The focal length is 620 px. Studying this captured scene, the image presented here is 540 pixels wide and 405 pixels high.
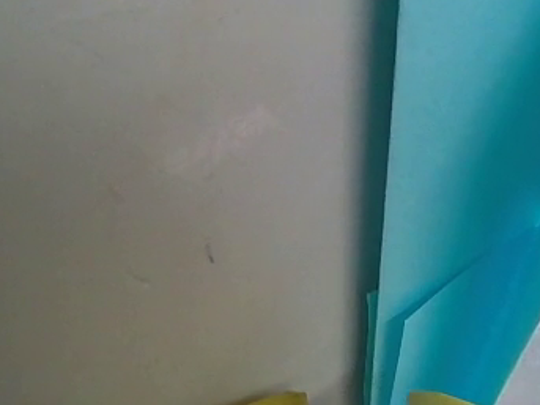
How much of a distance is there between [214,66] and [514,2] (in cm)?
5.6

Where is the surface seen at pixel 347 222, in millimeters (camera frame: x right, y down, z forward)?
(11, 3, 91)

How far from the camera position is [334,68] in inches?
3.14

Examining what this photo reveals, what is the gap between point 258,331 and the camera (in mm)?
88

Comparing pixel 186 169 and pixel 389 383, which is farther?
pixel 389 383

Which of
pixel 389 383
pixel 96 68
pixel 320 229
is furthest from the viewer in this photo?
pixel 389 383

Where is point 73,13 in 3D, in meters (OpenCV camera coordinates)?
(-0.018, -0.018, 0.060)

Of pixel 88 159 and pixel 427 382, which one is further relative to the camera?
pixel 427 382

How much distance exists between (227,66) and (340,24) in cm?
1.7

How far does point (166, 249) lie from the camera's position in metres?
0.07

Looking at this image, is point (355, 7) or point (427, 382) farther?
point (427, 382)

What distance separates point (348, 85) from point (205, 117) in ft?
0.07

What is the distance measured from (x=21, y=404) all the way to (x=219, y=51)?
0.04 m

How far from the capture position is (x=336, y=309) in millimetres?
96

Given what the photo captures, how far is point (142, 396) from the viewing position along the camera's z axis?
3.15 inches

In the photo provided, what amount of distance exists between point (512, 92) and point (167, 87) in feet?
0.21

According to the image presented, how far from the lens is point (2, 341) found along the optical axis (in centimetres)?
6.7

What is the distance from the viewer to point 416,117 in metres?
0.09

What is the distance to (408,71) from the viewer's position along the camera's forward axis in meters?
0.09

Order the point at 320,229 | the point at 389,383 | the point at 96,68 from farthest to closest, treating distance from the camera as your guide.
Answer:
1. the point at 389,383
2. the point at 320,229
3. the point at 96,68

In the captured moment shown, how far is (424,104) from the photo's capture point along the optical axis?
0.09 meters

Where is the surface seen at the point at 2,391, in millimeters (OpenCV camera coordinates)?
(-28, 20, 69)

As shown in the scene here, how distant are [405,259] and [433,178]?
0.046 ft
